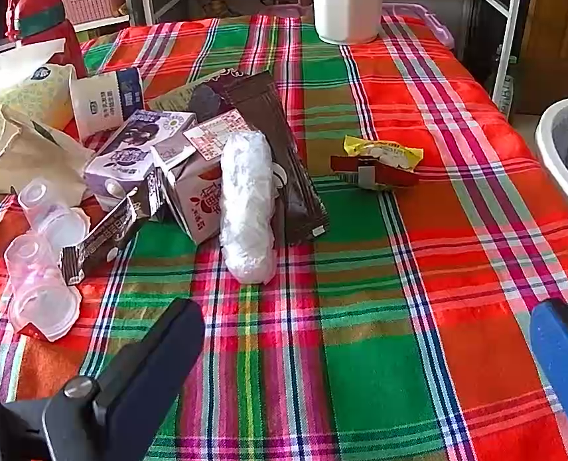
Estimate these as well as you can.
pixel column 47, row 331 depth: 18.5 cm
range pixel column 461, row 103 to pixel column 491, row 379: 23.9 cm
which nearer pixel column 314, row 67 or pixel column 478, row 373: Pixel column 478, row 373
pixel column 491, row 379 z distance from camera: 15.3 cm
